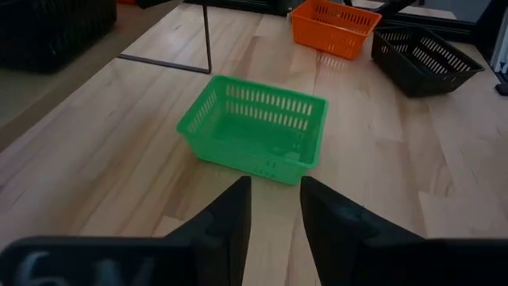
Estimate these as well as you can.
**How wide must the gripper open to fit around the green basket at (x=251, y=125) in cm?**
15.5

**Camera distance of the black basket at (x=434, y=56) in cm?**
47.6

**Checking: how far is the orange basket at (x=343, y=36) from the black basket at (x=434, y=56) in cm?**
17.6

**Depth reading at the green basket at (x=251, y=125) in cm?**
37.3

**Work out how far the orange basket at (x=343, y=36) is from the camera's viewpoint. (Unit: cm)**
47.5

